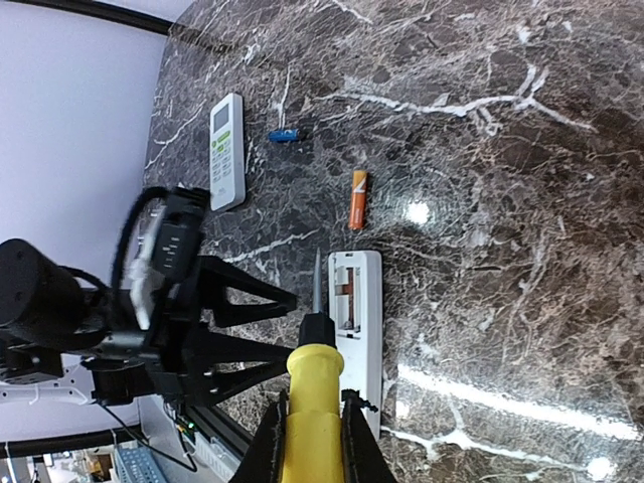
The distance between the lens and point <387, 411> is 23 cm.
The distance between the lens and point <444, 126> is 21 cm.
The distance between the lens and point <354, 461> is 6 cm.
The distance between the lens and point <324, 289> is 28 cm.
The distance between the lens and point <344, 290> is 25 cm.
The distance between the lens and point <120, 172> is 67 cm.
